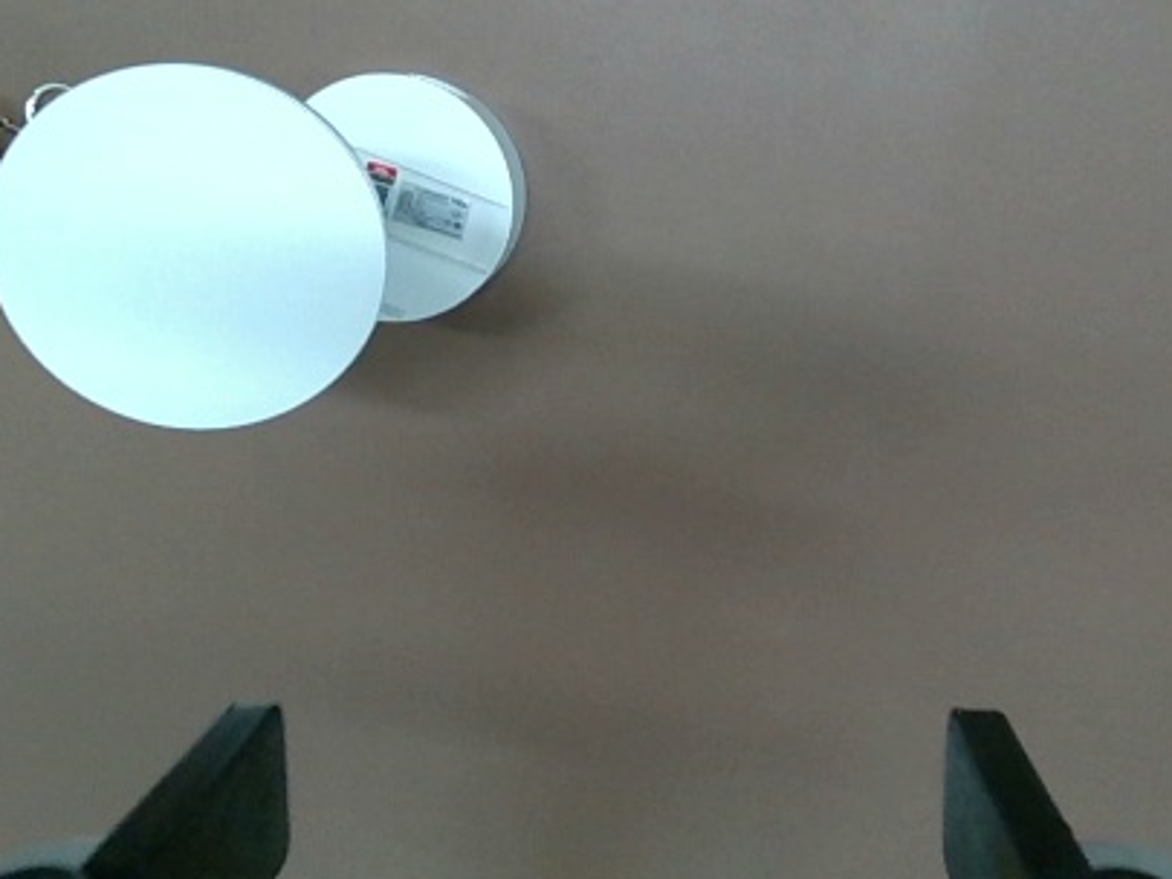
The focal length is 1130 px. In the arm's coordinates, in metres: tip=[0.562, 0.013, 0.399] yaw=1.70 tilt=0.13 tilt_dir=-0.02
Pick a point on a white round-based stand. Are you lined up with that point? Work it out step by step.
White round-based stand: pixel (438, 154)
Spot straight below the gripper: (684, 259)
Offset right in the image: about -0.113 m
Offset up in the image: about 0.057 m
Image right, in the arm's axes = (cos(yaw), sin(yaw)) = (cos(1.70), sin(1.70)) = (-0.129, 0.992)
Image up, in the arm's axes = (-sin(yaw), cos(yaw)) = (-0.992, -0.129)
Move = offset right * image right + offset up * image up = -0.113 * (-0.129, 0.992) + 0.057 * (-0.992, -0.129) = (-0.042, -0.119) m
Goal = tip + move = (0.562, 0.013) + (-0.042, -0.119) = (0.520, -0.106) m
Length of the move = sqrt((-0.042)^2 + (-0.119)^2) = 0.126 m
Lined up (within 0.02 m)? 0.126 >= 0.02, so no
